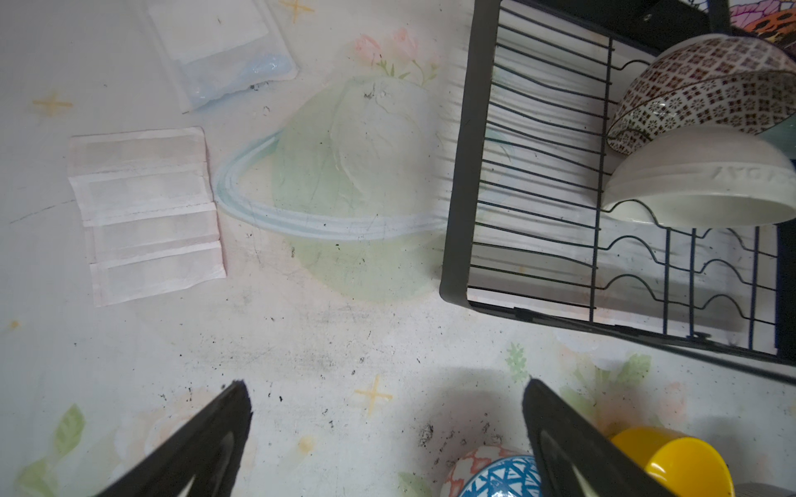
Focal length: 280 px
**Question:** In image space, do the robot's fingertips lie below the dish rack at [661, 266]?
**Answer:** yes

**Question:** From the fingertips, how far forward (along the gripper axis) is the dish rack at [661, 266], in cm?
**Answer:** around 20.0 cm

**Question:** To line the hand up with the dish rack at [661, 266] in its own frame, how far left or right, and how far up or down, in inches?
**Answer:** right by 12.2 in; down by 3.0 in

